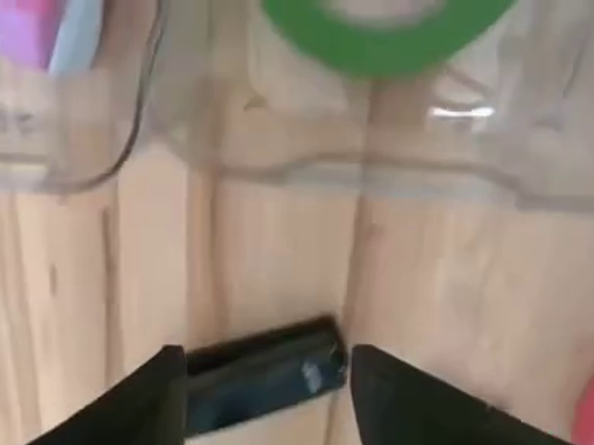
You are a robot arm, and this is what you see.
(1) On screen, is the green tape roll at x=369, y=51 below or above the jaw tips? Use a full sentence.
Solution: In the picture, the green tape roll at x=369, y=51 is above the jaw tips.
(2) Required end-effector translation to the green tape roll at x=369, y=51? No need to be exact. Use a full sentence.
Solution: The green tape roll at x=369, y=51 is 2 inches to the right, 3 inches up and 5 inches forward.
